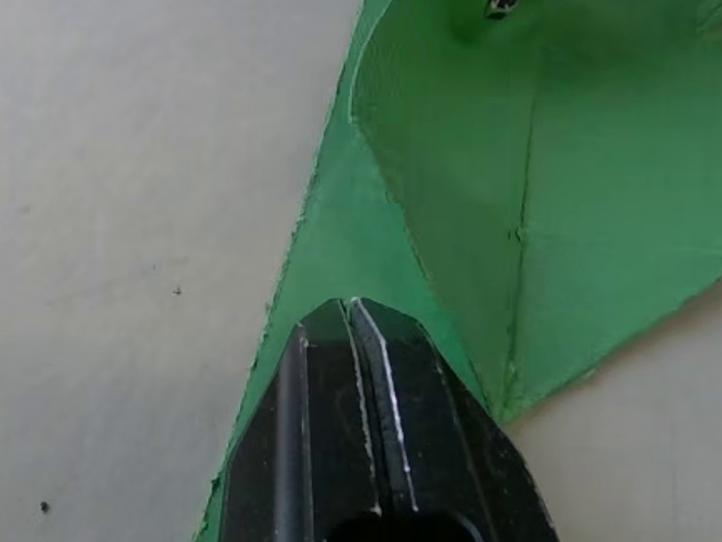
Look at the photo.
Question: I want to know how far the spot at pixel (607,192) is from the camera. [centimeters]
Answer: 12.3 centimetres

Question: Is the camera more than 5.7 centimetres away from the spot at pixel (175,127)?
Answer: yes

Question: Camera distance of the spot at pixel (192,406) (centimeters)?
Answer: 9.9 centimetres

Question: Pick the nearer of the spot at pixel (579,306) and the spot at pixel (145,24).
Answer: the spot at pixel (579,306)

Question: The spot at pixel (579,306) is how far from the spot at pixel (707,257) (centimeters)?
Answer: 2.5 centimetres

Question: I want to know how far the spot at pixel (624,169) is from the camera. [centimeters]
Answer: 12.6 centimetres

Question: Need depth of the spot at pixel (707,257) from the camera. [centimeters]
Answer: 11.6 centimetres

